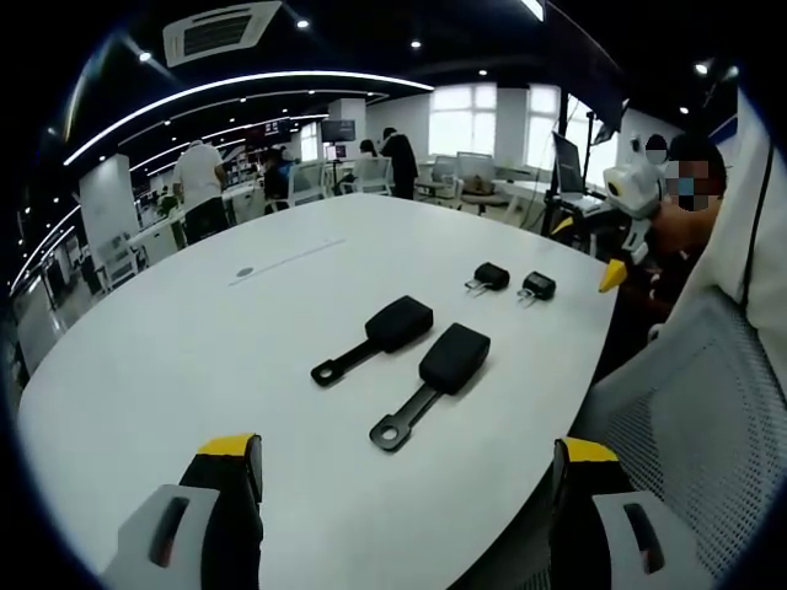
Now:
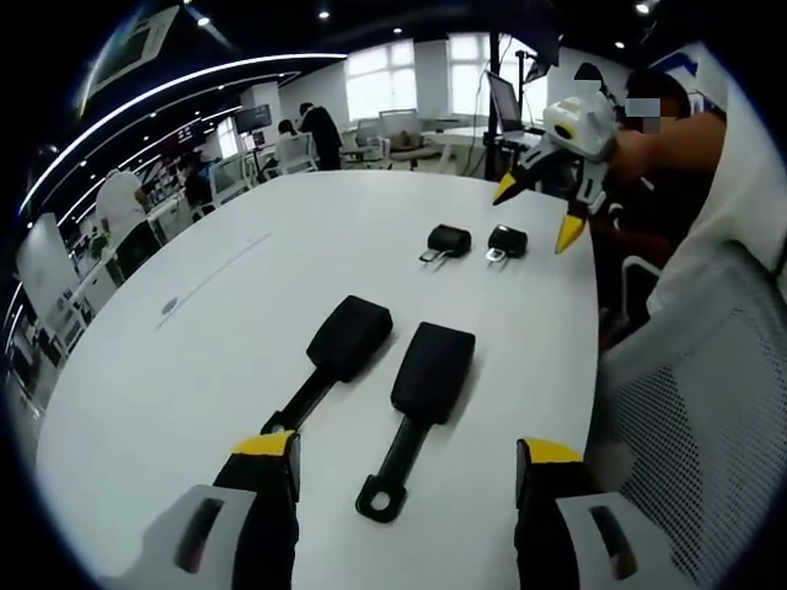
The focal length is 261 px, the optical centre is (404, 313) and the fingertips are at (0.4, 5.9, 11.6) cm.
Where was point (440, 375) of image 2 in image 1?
[458, 357]
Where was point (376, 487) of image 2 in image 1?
[389, 424]
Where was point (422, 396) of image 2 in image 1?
[441, 372]
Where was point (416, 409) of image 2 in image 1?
[434, 380]
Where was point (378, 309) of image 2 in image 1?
[424, 308]
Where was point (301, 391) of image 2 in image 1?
[352, 351]
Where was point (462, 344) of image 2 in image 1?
[480, 343]
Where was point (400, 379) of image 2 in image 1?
[428, 356]
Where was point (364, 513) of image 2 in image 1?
[374, 440]
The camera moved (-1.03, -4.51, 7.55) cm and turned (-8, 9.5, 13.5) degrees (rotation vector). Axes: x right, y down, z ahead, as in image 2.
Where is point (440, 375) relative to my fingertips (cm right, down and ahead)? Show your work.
Match in image 1: (458, 357)
Lens distortion: small
With the camera's turn undone = (458, 357) rotated by (8, -9.5, -13.5) degrees = (418, 312)
Disparity in y = 312 - 375 = -63 px
Pixels from centre = 312 - 313 = -1 px
Depth = (focal length * move down - pixels from centre * move ahead) / disparity = (261 * (-4.51) - (-1) * 7.55) / (-63) = (-1177.11 - (-7.55)) / (-63) = -1169.56 / (-63) = 18.6 cm
Right of the camera ~ 2.6 cm
Down from the camera ~ 4.6 cm
Offset = (right, down, depth) - fingertips = (2.6, 4.6, 18.6) - (0.4, 5.9, 11.6) = (2.2, -1.3, 7.0) cm
Between the fingers? no
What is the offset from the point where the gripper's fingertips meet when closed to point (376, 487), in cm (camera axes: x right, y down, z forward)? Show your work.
Match in image 1: (389, 424)
Lens distortion: too large to triangulate
Depth by eye ~ 14.7 cm
Right of the camera ~ -1.9 cm
Down from the camera ~ 11.8 cm
Offset = (right, down, depth) - fingertips = (-1.9, 11.8, 14.7) - (0.4, 5.9, 11.6) = (-2.3, 5.9, 3.1) cm
Between the fingers? no
